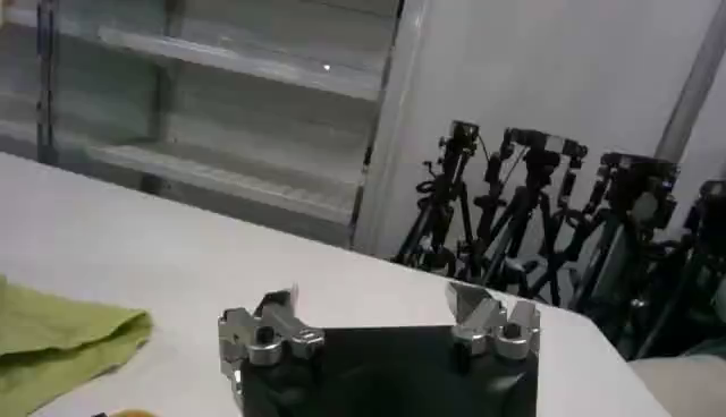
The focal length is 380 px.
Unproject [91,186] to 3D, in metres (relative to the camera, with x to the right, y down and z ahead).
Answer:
(-0.504, -0.053, 0.678)

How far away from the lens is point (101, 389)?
287 mm

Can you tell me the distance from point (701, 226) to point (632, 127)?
1.881ft

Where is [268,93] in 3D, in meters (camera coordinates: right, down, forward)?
(-0.385, -0.473, 1.454)

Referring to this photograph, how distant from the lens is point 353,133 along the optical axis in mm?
1431

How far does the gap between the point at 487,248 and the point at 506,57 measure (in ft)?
2.590

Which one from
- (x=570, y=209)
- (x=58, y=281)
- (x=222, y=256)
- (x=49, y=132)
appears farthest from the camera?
(x=570, y=209)

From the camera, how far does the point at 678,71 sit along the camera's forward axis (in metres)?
1.419

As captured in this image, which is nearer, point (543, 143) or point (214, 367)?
point (214, 367)

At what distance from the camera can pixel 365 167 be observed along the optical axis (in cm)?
98.4

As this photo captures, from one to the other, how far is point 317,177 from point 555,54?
3.427 ft

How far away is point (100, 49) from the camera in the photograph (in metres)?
1.221

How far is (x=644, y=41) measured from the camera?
1.406 m

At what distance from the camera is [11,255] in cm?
42.5

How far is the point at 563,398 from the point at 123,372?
1.391 feet

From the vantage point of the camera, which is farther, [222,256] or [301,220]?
[301,220]

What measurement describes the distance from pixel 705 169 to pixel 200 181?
6.236ft

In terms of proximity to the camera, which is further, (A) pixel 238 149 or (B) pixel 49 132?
(A) pixel 238 149

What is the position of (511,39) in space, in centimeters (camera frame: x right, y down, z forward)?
(55.9, -68.8, 145.4)

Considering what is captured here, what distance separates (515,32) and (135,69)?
4.757ft

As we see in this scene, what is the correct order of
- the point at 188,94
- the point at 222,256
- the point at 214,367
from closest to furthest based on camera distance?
the point at 214,367
the point at 222,256
the point at 188,94

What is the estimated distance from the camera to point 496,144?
5.087ft

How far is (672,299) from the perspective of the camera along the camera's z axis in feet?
3.506
